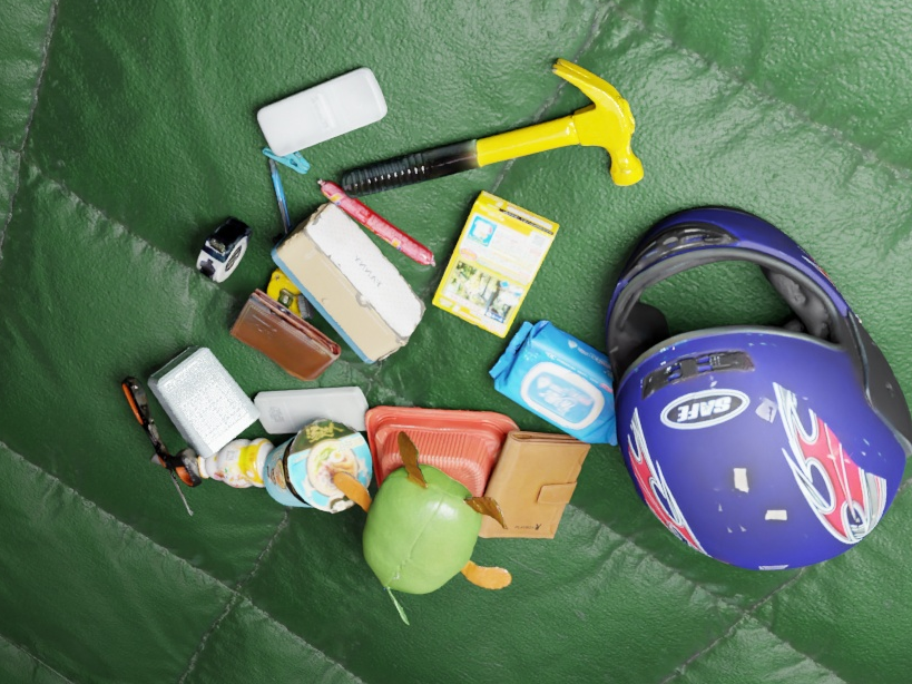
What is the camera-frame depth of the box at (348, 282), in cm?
110.5
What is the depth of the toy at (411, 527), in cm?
113.9
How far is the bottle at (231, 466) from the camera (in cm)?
133.5
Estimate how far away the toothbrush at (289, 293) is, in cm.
113.7
